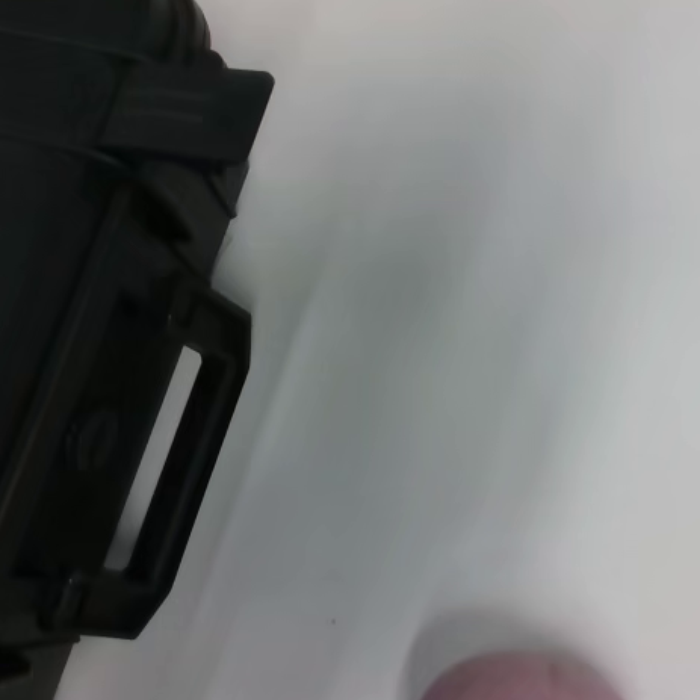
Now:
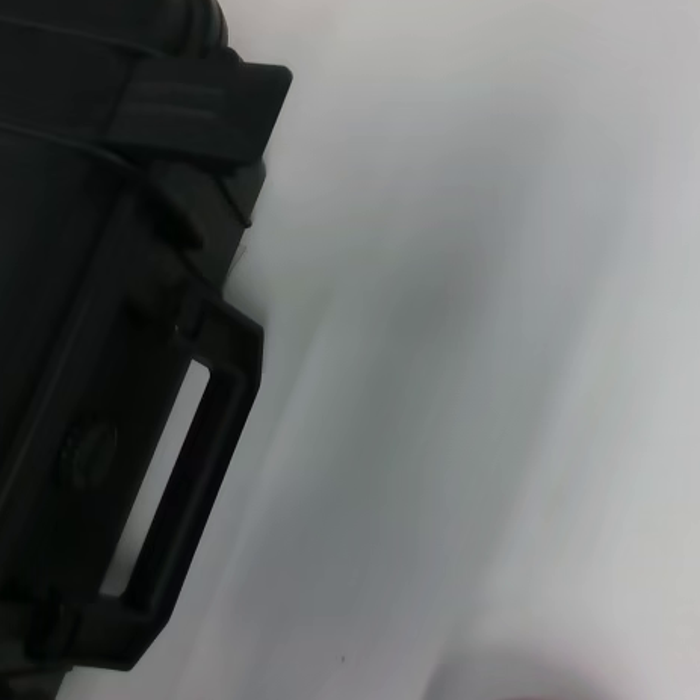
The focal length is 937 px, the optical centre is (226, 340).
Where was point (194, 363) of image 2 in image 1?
[186, 349]
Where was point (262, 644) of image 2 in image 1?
[258, 611]
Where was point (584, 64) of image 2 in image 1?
[548, 54]
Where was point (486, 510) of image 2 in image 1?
[464, 478]
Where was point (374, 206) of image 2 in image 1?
[353, 194]
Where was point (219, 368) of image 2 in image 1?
[211, 353]
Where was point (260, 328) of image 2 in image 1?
[248, 314]
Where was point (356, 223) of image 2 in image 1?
[336, 210]
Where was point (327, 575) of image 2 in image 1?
[317, 544]
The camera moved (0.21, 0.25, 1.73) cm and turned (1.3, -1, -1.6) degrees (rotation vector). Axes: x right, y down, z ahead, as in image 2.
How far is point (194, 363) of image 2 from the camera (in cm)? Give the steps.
In image 1: (186, 349)
Lens distortion: small
Corrected for the turn = (186, 349) rotated by (-1.3, 1, 1.6) degrees = (202, 369)
Parallax in x = 202 - 194 = 8 px, too small to triangulate
Depth: about 33.6 cm
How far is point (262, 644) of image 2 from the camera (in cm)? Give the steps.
In image 1: (258, 611)
Lens distortion: small
Corrected for the turn = (258, 611) rotated by (-1.3, 1, 1.6) degrees = (267, 635)
Parallax in y = 635 - 644 = -9 px, too small to triangulate
Depth: about 31.6 cm
